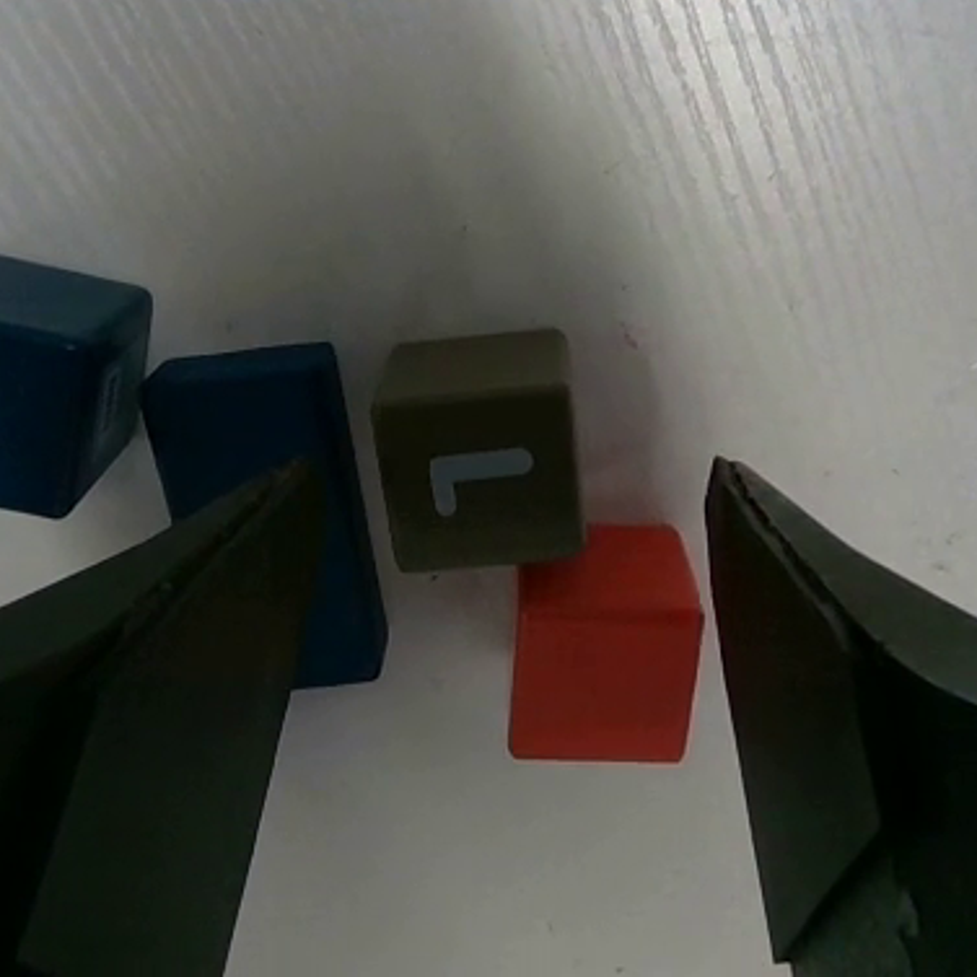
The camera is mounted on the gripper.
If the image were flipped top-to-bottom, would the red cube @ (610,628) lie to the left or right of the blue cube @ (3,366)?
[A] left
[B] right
B
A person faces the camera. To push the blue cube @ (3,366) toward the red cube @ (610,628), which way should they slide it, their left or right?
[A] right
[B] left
B
